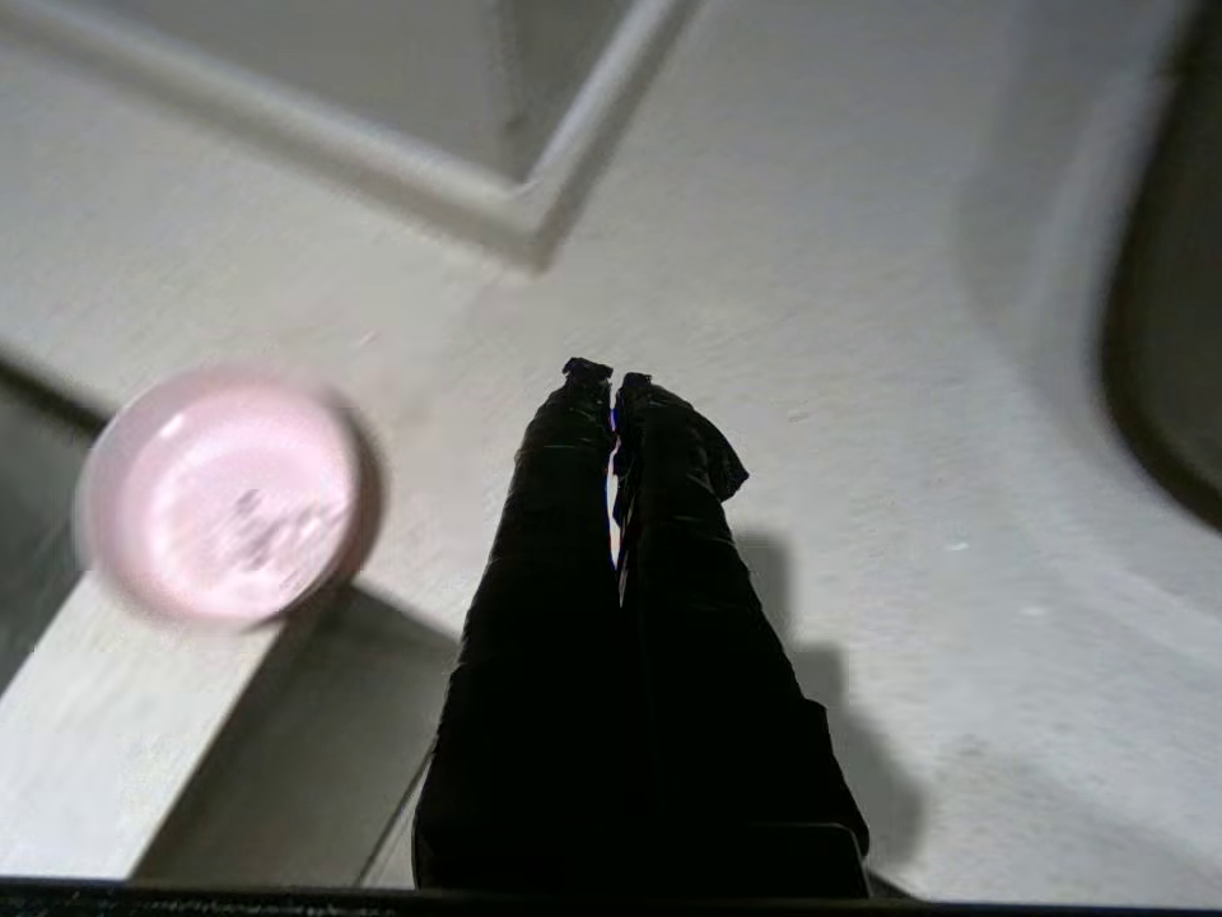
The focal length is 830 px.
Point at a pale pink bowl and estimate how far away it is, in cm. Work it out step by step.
Position in the image: (220, 473)
Endpoints: (81, 475), (357, 513)
Span in the image = √((357 - 81)² + (513 - 475)²) = 279 px
Actual span ≈ 12.5 cm
Depth = focal length × actual span / span in the image = 830 × 12.5 / 279 = 37.2 cm
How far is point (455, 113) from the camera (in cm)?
36.0
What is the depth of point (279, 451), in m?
0.381
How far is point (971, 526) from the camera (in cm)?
35.0
